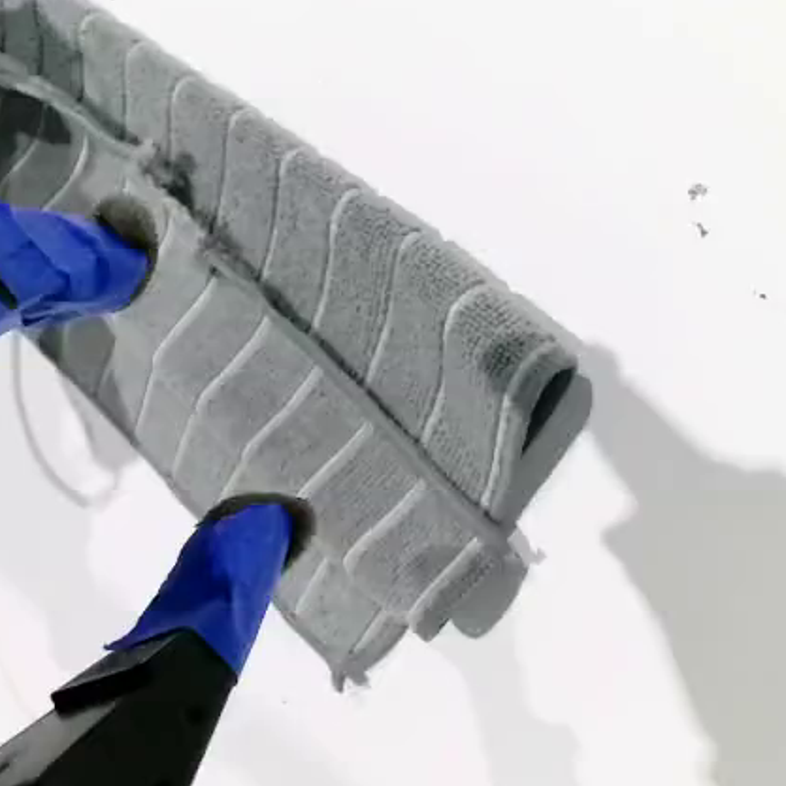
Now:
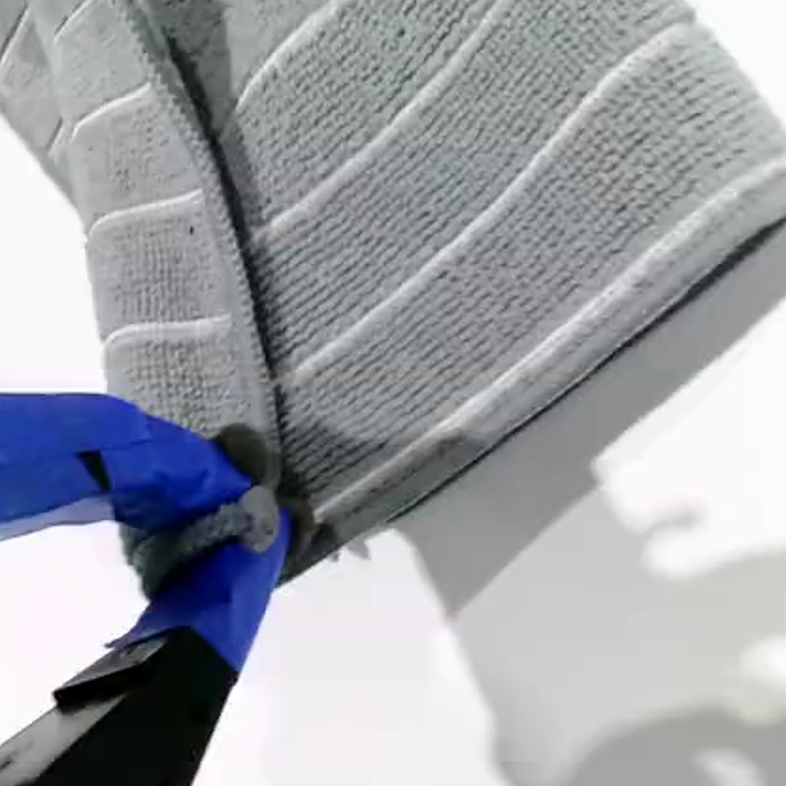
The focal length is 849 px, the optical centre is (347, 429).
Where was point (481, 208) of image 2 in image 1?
[383, 516]
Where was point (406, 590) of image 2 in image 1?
[406, 769]
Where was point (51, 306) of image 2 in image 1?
[157, 553]
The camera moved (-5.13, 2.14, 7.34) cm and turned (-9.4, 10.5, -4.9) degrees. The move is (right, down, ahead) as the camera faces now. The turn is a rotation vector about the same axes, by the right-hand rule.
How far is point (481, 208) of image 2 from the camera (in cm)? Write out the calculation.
Match in image 1: (383, 516)
Lens distortion: small
Corrected for the turn = (383, 516) rotated by (9.4, -10.5, 4.9) degrees = (225, 372)
Disparity in x = 225 - 481 = -256 px
Pixels from centre = 225 - 347 = -122 px
Depth = (focal length * move right - pixels from centre * move ahead) / disparity = (849 * (-5.13) - (-122) * 7.34) / (-256) = (-4355.37 - (-895.48)) / (-256) = -3459.89 / (-256) = 13.5 cm
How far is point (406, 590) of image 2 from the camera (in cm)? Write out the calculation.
Match in image 1: (406, 769)
Lens distortion: small
Corrected for the turn = (406, 769) rotated by (9.4, -10.5, 4.9) degrees = (228, 615)
Disparity in x = 228 - 406 = -178 px
Pixels from centre = 228 - 347 = -119 px
Depth = (focal length * move right - pixels from centre * move ahead) / disparity = (849 * (-5.13) - (-119) * 7.34) / (-178) = (-4355.37 - (-873.46)) / (-178) = -3481.91 / (-178) = 19.6 cm
